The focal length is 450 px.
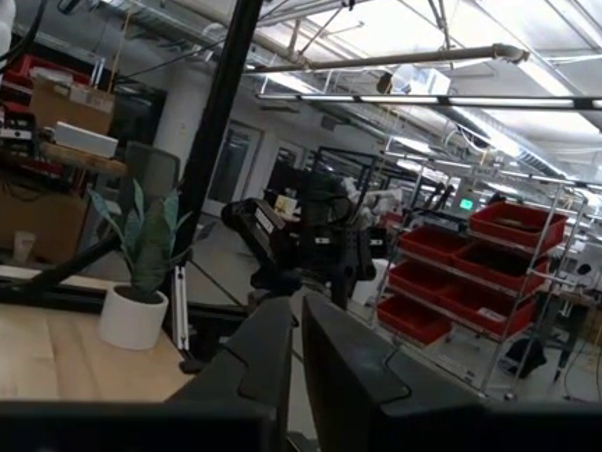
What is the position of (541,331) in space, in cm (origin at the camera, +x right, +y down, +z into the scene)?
(177.4, 78.4, 348.1)

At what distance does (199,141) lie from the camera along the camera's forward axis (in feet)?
2.521

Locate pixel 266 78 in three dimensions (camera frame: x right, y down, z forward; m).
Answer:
(-0.380, -1.589, 4.909)

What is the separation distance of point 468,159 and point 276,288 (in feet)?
15.098

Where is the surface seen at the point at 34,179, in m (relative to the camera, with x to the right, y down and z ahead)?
(-1.445, -0.254, 2.318)

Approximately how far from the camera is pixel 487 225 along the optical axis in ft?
10.557

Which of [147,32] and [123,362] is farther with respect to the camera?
[147,32]

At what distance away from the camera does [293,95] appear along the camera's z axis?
4906 mm

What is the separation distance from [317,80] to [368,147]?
935mm

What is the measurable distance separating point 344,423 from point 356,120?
5.194 m

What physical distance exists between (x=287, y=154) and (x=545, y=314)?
281.4cm

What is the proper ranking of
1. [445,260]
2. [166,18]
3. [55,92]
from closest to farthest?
[55,92]
[445,260]
[166,18]

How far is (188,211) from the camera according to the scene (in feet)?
2.412

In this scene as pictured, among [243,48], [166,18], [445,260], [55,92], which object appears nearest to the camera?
[243,48]

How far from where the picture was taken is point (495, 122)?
15.982ft

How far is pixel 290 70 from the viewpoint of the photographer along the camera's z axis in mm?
4969

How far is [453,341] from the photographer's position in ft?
11.445

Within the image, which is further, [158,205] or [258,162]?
[258,162]

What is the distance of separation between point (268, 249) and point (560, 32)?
3701 mm

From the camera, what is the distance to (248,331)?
8.1cm

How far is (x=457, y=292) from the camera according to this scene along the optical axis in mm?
3274

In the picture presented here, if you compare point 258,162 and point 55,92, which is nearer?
point 55,92

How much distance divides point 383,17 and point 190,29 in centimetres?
186.2
